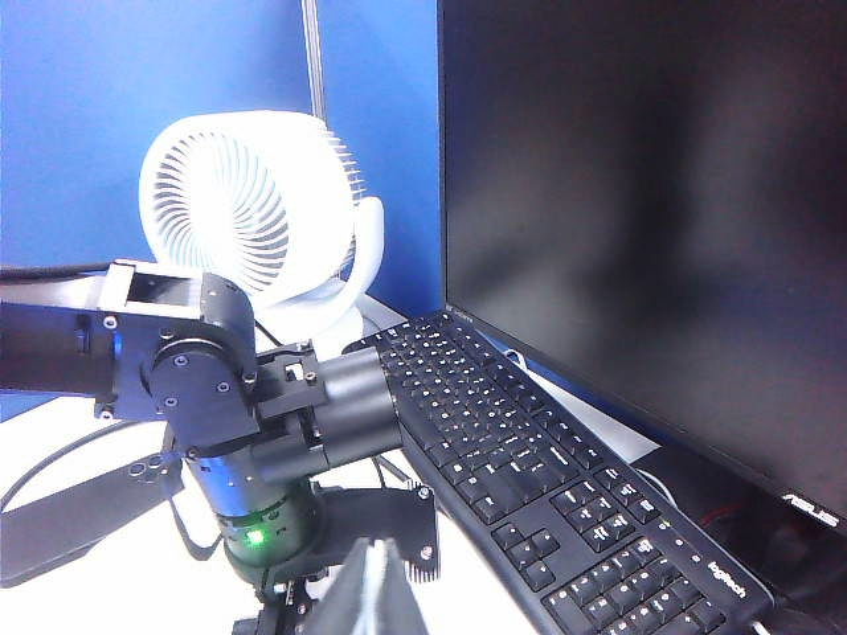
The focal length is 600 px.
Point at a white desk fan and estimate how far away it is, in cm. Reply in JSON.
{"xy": [252, 199], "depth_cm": 58.1}
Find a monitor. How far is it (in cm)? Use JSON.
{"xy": [645, 152], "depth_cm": 33.9}
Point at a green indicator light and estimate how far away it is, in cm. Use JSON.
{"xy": [254, 536], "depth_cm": 31.9}
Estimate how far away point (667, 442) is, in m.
0.573
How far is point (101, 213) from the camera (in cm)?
64.9
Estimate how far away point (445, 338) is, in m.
0.684
